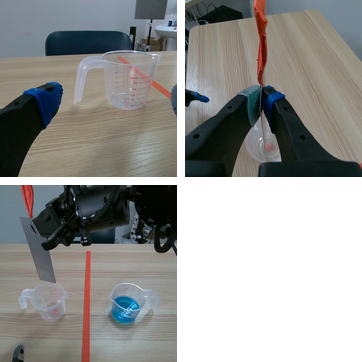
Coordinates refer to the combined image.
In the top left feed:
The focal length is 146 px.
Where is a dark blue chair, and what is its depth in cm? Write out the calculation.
Location: (87, 42)
Endpoints: (45, 43), (130, 40)
Apparent size = sqrt((130 - 45)^2 + (43 - 40)^2) = 85 px
Actual size ≈ 42.7 cm
Distance = focal length * actual size / apparent size = 146 * 42.7 / 85 = 73.3 cm
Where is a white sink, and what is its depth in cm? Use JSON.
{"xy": [174, 27], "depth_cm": 216.2}
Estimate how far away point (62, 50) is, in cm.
69.2
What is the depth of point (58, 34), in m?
0.68
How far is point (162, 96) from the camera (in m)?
0.30
